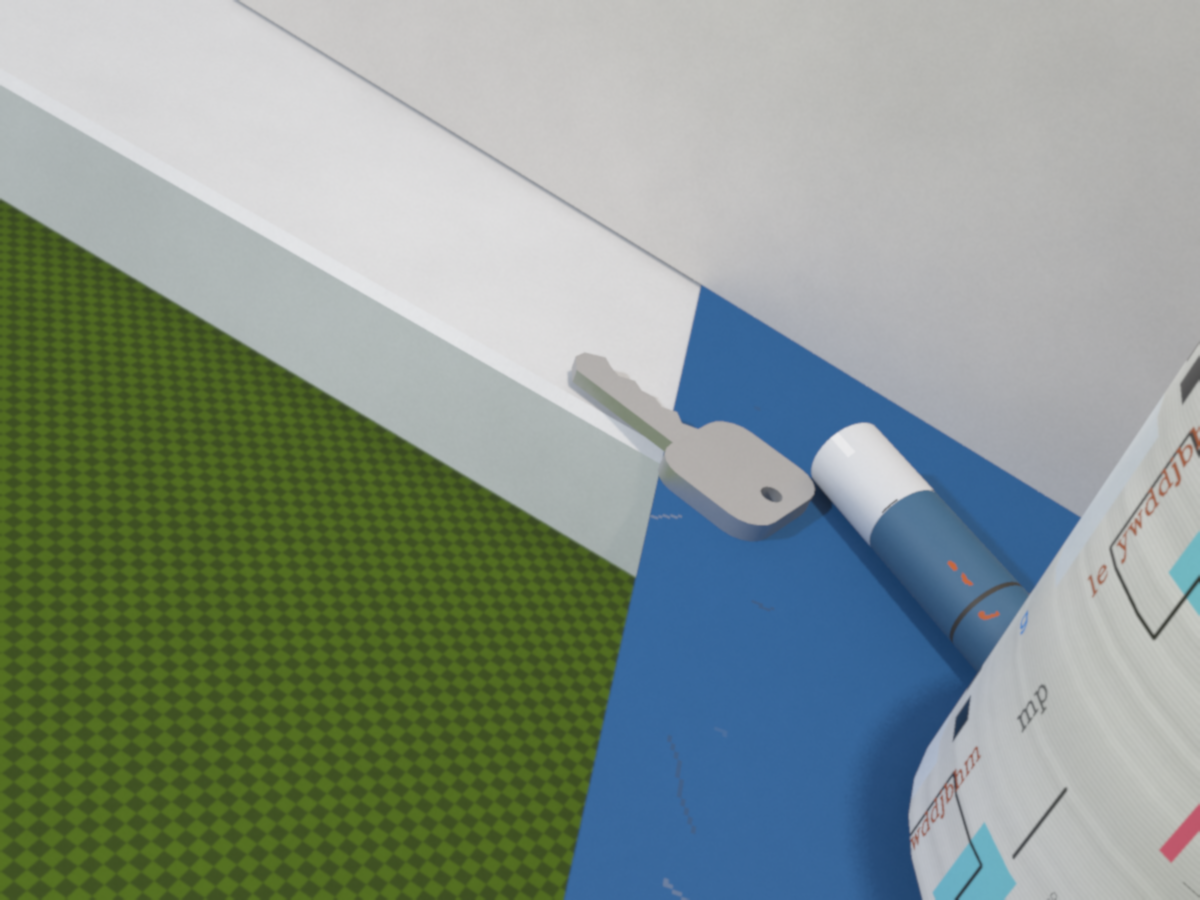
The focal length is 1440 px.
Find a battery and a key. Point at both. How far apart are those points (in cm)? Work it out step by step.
Battery: pixel (920, 539), depth: about 23.5 cm
Key: pixel (706, 458), depth: about 24.8 cm
Offset across the image: about 3.6 cm
Depth offset = 24.8 - 23.5 = 1.3 cm
Straight-line distance = sqrt(offset across the image^2 + depth offset^2) = sqrt(3.6^2 + 1.3^2) = 3.8 cm
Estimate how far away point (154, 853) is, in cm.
93.7
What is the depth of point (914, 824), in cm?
19.1
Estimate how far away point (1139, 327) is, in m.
0.258
